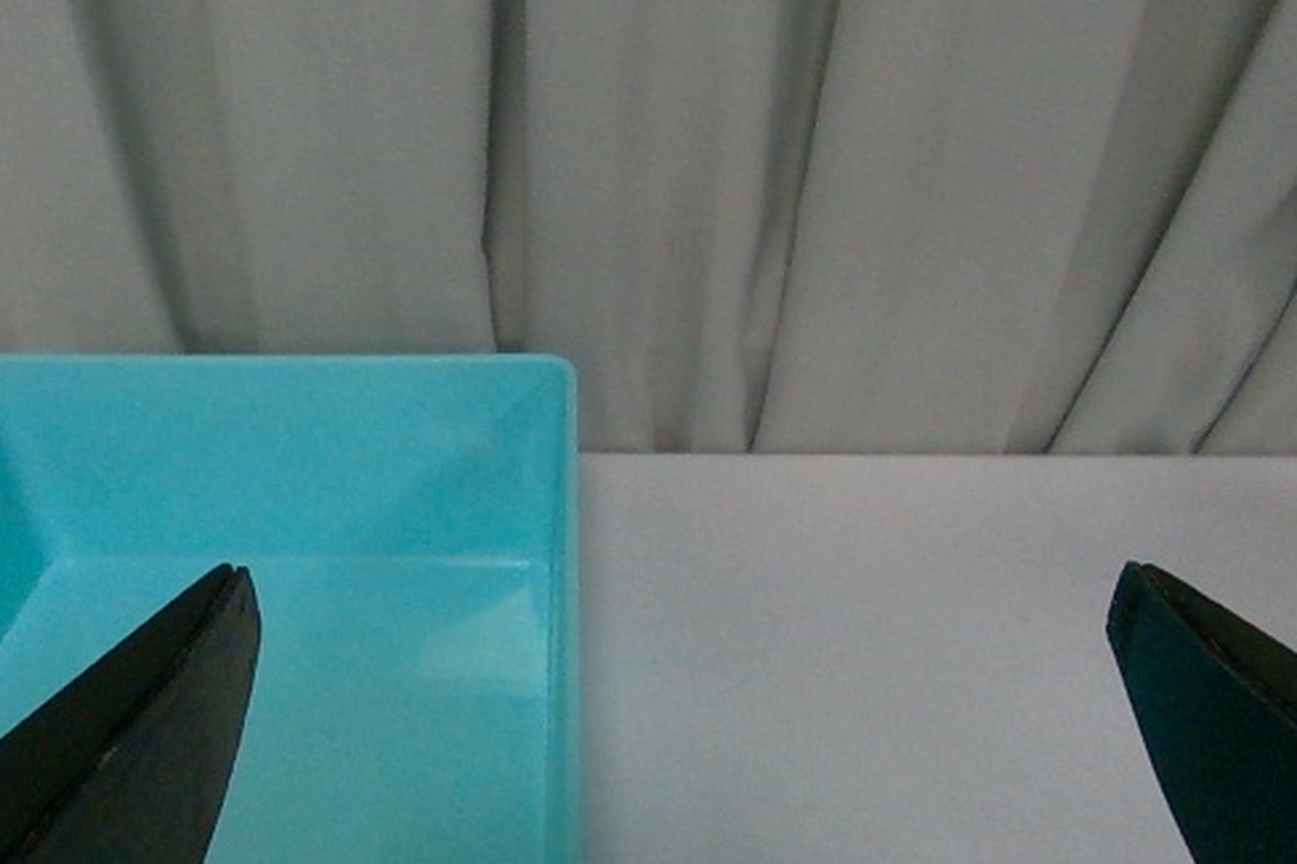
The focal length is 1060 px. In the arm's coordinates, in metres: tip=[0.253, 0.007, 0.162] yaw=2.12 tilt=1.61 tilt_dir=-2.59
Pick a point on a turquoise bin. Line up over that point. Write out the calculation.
Turquoise bin: pixel (570, 498)
Going straight down, the gripper lands: below the picture
Gap right in the picture ≈ -0.007 m
Gap up in the picture ≈ 0.211 m
Picture right, in the arm's axes = (cos(yaw), sin(yaw)) = (cos(2.12), sin(2.12)) = (-0.522, 0.853)
Picture up, in the arm's axes = (-sin(yaw), cos(yaw)) = (-0.853, -0.522)
Move = gap right × picture right + gap up × picture up = -0.007 × (-0.522, 0.853) + 0.211 × (-0.853, -0.522) = (-0.176, -0.116) m
Goal = tip + move = (0.253, 0.007) + (-0.176, -0.116) = (0.077, -0.109) m
Length of the move = √((-0.176)² + (-0.116)²) = 0.211 m
Already lined up (within 0.02 m)? 0.211 ≥ 0.02, so no
